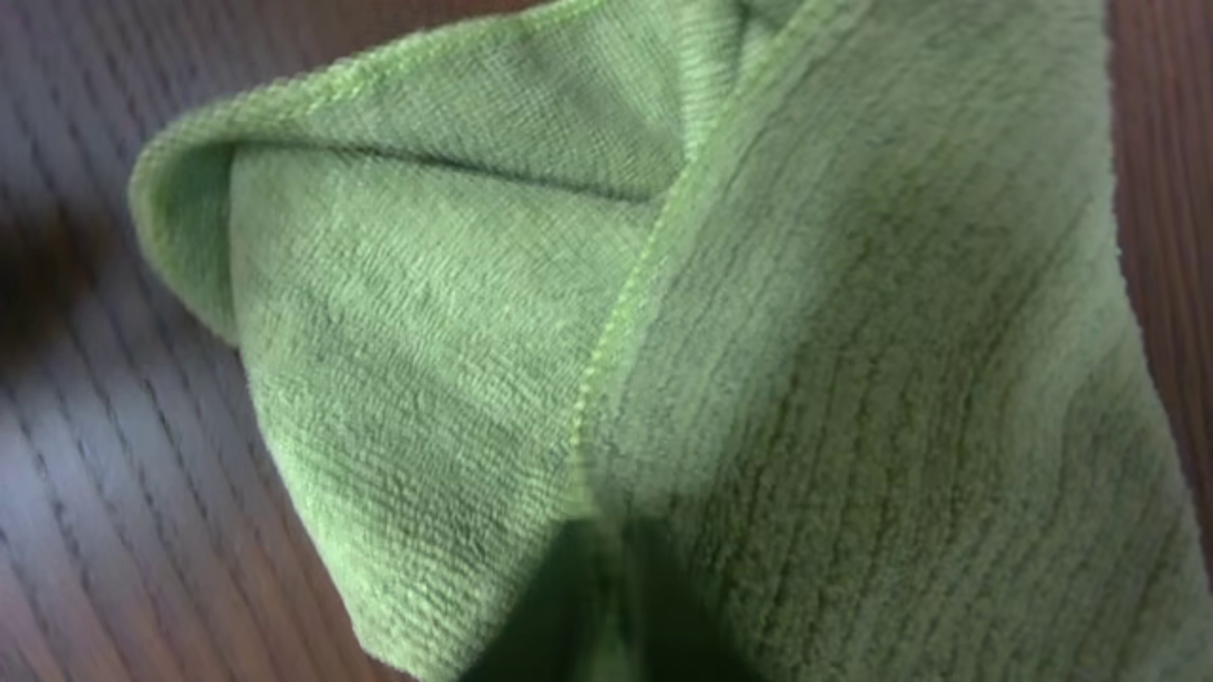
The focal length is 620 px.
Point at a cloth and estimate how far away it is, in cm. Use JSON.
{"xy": [836, 268], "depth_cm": 11.1}
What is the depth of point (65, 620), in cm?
11.9
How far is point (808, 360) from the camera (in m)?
0.110
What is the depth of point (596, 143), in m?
0.117
